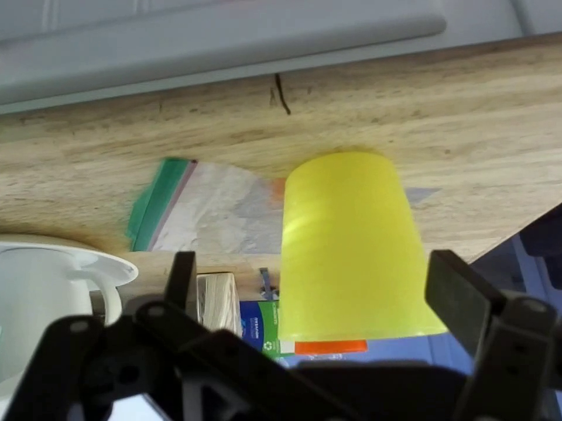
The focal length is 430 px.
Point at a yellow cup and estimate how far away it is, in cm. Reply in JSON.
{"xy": [352, 251], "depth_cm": 18.4}
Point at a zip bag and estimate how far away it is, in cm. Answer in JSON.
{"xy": [224, 205], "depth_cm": 27.2}
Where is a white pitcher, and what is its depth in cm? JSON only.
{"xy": [24, 298], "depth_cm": 29.9}
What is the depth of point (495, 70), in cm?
16.9
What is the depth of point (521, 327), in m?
0.10
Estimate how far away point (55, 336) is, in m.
0.10
